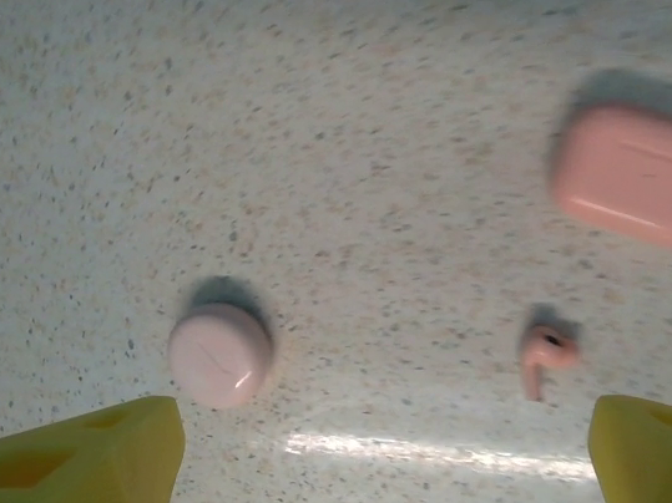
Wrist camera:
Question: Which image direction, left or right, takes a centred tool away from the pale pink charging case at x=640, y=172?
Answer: left

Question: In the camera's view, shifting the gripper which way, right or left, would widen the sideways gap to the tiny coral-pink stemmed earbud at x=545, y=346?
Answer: left

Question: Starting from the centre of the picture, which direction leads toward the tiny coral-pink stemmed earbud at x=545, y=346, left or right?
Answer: right

